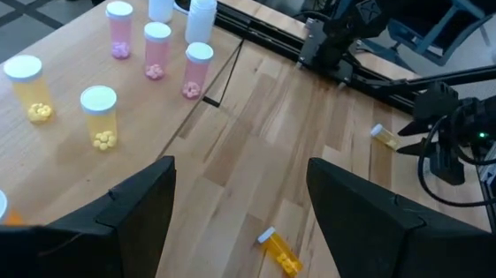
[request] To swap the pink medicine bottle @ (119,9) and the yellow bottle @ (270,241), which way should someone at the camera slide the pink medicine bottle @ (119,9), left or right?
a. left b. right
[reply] b.
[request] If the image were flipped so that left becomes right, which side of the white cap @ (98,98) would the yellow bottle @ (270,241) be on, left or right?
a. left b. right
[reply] a.
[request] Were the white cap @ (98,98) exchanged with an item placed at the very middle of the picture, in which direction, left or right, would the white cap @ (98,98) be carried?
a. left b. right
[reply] b.
